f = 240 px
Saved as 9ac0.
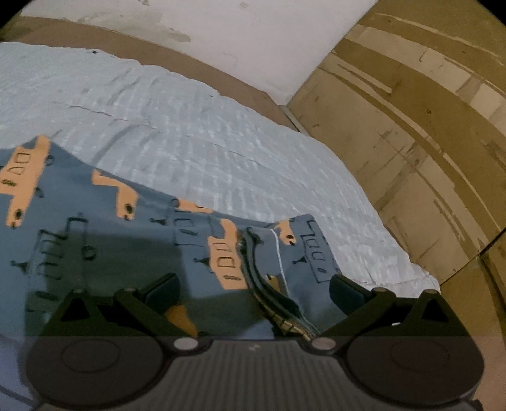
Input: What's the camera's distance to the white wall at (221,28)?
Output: Estimated at 957 mm.
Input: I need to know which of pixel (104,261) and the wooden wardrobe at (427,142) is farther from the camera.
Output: Probably the wooden wardrobe at (427,142).
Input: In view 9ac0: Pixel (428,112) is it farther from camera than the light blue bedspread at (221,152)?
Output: yes
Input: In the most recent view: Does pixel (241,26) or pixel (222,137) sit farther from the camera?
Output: The farther one is pixel (241,26).
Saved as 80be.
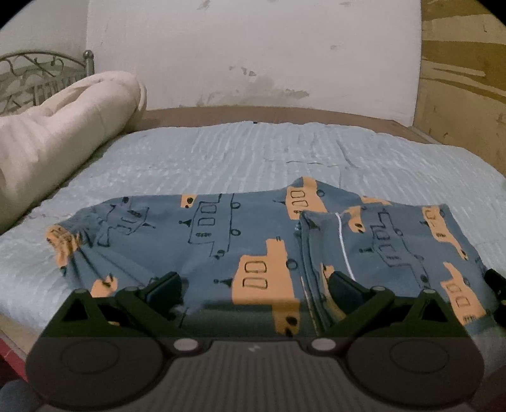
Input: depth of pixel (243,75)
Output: 1227 mm or so.
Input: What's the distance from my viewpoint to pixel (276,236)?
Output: Approximately 207 mm.
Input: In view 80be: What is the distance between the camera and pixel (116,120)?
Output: 562 mm from the camera.
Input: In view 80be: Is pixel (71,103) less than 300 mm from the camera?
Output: no
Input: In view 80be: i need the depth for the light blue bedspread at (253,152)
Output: Maybe 429 mm.
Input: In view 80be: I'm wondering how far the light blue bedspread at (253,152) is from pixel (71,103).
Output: 513 mm or so.
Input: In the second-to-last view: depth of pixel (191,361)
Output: Pixel (191,361) sits about 50 mm away.
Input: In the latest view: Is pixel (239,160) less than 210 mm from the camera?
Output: no
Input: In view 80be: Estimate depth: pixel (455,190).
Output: That's 327 mm.
